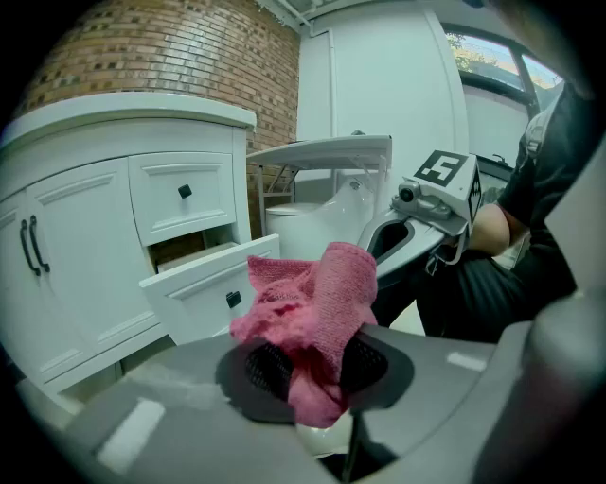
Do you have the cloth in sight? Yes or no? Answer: yes
